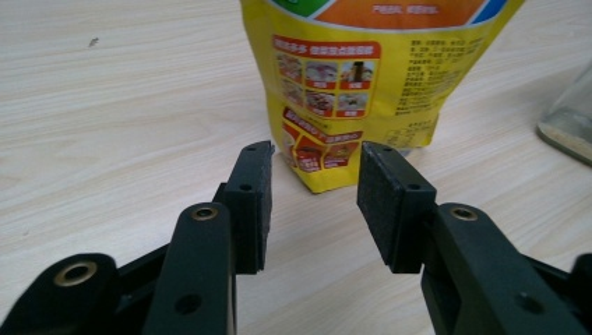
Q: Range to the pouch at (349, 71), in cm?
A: Measured from the camera, the pouch at (349, 71) is 14cm away.
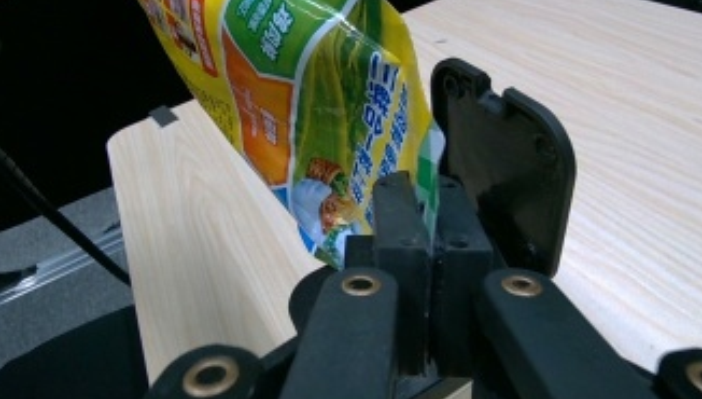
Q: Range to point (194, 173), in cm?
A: Measured from the camera, point (194, 173) is 44cm away.
